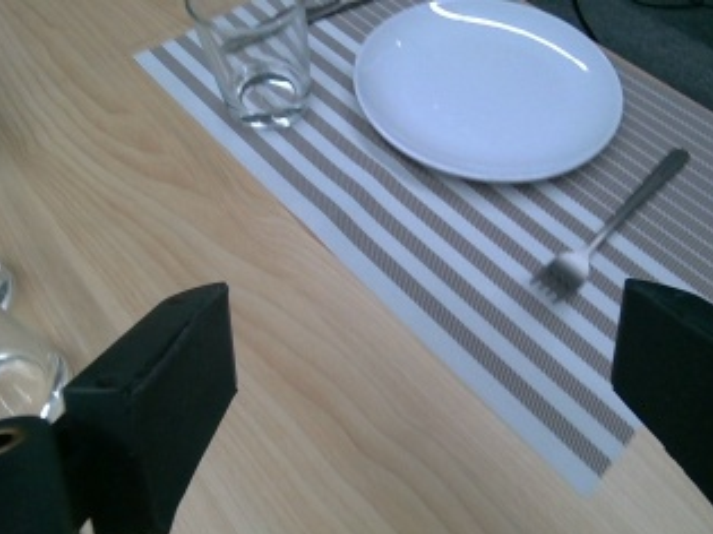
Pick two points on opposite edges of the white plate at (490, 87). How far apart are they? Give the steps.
Physical span ≈ 19.8 cm
Edges: (356, 91), (621, 91)
Span in the image = 621 − 356 = 265 px
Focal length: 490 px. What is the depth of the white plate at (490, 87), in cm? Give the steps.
Distance from the camera = focal length × physical span ÷ span in the image = 490 × 19.8 ÷ 265 = 36.6 cm
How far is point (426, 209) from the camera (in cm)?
33.0
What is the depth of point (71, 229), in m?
0.316
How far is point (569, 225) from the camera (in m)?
0.327
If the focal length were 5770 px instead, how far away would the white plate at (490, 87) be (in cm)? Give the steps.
Distance from the camera = focal length × physical span ÷ span in the image = 5770 × 19.8 ÷ 265 = 431.1 cm
